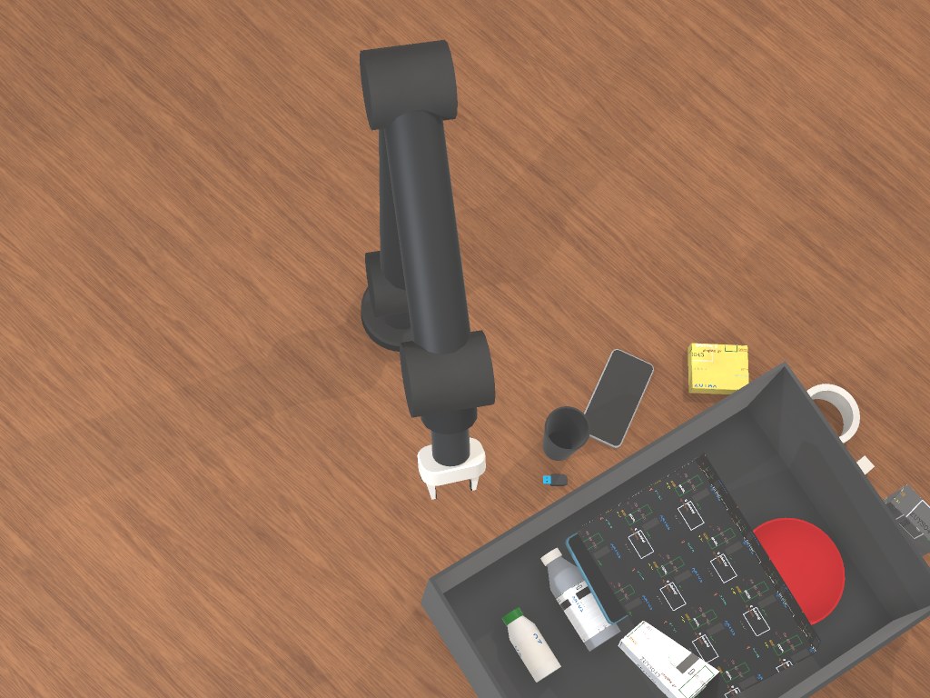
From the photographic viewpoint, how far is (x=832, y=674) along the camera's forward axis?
2.111 m

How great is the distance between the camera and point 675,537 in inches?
84.23

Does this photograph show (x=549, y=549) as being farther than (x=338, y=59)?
No

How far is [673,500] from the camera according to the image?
2.134 meters

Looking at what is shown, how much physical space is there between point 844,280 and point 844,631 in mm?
564

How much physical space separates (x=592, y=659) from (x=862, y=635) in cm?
41.1

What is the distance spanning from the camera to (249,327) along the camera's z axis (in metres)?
2.408

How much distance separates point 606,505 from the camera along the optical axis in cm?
236.4

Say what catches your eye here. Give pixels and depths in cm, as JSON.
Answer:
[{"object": "box", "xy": [701, 578], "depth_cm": 213.3}, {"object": "cup", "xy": [565, 433], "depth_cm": 238.8}]

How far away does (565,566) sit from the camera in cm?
228.3

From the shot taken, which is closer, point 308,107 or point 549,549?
point 549,549

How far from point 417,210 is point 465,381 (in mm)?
216

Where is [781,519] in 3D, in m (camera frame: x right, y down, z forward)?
(0.476, 0.256, 2.341)

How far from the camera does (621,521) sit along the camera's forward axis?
2165 mm

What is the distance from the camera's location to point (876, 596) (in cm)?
235.4

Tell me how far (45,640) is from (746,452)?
1.083 metres

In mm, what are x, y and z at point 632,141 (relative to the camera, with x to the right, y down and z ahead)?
(275, -341, 2557)

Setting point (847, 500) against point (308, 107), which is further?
point (308, 107)
